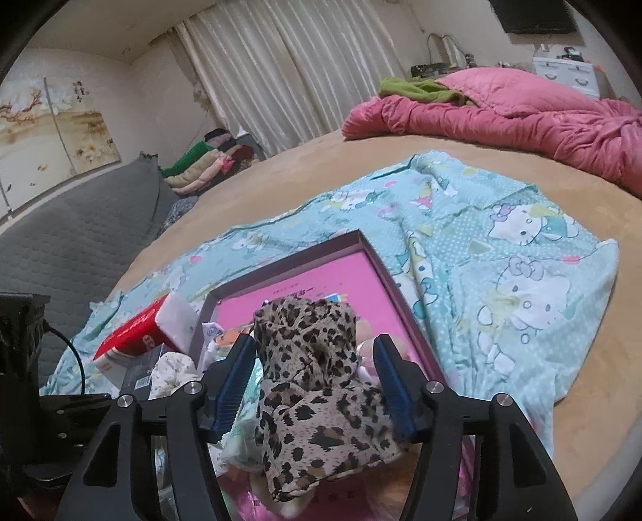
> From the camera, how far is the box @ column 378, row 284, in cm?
About 25.2 cm from the camera.
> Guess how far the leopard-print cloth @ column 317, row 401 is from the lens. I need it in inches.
Maybe 3.1 in.
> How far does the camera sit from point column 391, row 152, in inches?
Point column 391, row 152 sits about 24.8 in away.
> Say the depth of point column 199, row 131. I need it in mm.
Its depth is about 2237 mm.
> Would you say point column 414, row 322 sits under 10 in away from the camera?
yes
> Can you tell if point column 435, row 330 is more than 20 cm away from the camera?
no
